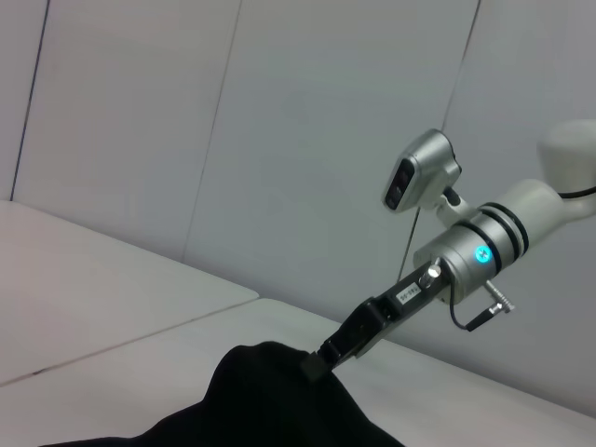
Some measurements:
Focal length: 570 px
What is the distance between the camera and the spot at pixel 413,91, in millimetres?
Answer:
771 millimetres
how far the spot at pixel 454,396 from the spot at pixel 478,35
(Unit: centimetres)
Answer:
45.2 centimetres
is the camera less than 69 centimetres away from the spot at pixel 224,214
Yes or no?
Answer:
no
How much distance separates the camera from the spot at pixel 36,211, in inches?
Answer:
39.9 inches
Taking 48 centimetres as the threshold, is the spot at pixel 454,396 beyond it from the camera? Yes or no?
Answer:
yes
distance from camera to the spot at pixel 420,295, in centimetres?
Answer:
45.4 centimetres
